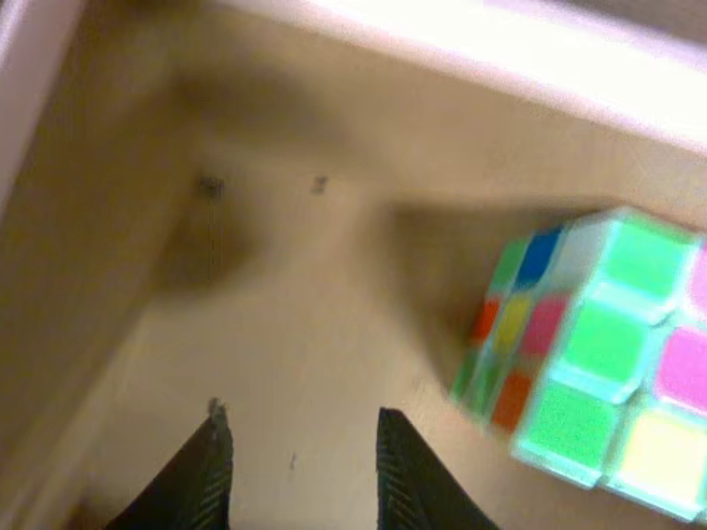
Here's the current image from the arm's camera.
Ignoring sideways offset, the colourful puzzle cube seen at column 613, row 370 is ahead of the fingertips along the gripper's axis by 1.1 centimeters.
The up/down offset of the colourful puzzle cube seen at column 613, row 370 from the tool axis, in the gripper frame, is 0.9 centimeters up.
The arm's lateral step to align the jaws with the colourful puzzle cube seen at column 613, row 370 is 6.9 centimeters right.
